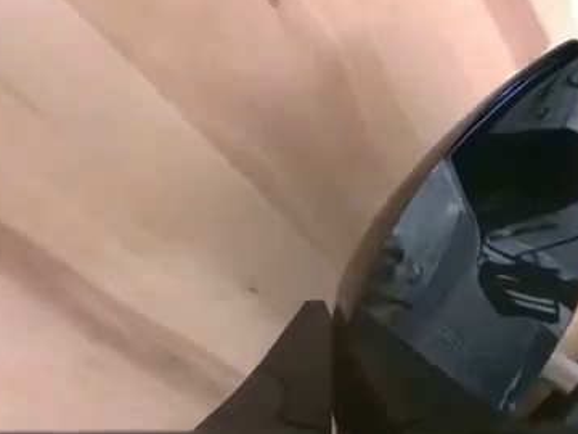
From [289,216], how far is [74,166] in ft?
0.180

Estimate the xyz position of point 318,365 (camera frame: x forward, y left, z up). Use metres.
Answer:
(0.074, -0.004, -0.021)

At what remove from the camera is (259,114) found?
0.129m

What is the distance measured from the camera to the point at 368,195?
14.7 centimetres

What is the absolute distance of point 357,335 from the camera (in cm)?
8.5

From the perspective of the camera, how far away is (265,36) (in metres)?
0.124

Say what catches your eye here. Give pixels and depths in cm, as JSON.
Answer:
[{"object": "plate", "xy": [495, 246], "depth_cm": 11.7}]

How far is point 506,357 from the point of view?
12.7cm

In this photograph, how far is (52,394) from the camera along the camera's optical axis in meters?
0.128

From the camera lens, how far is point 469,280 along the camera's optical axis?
0.116 m

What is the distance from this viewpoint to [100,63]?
112 millimetres

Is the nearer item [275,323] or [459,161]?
[459,161]

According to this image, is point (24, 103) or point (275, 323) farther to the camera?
point (275, 323)

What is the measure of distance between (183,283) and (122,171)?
33mm

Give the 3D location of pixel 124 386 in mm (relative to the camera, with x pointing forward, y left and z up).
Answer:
(135, 44, -45)

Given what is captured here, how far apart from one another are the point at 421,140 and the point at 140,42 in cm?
8.0

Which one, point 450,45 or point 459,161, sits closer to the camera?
point 459,161

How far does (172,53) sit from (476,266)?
8.3cm
